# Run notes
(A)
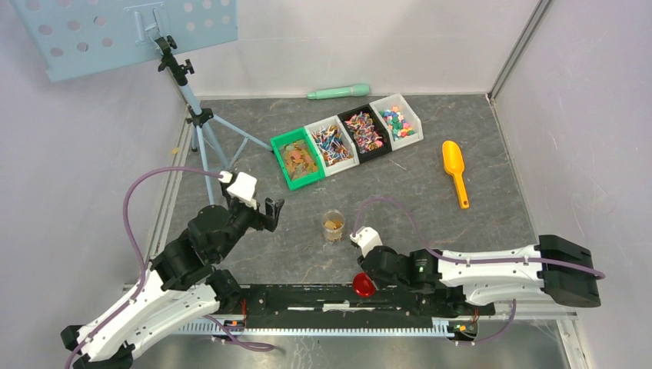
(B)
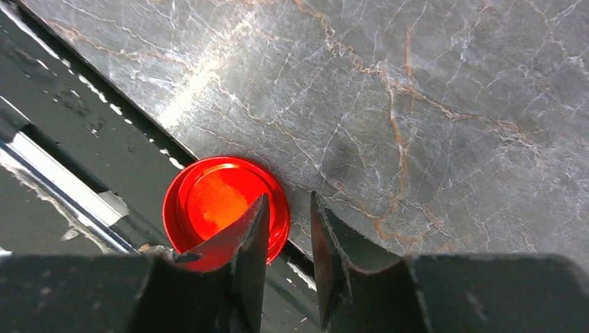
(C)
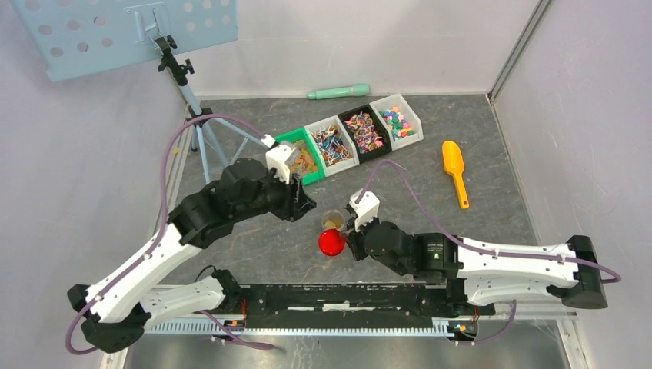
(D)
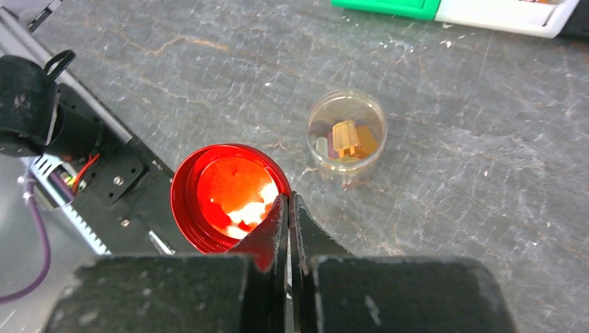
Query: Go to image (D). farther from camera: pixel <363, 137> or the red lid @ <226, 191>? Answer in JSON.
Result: {"value": "pixel <363, 137>"}
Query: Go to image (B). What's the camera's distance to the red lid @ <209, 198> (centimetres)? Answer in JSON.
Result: {"value_cm": 16.1}
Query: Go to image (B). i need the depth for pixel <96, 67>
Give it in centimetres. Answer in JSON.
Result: {"value_cm": 15.1}
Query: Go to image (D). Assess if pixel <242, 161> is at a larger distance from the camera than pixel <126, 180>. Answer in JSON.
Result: {"value": false}
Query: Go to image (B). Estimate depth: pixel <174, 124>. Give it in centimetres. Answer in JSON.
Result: {"value_cm": 15.6}
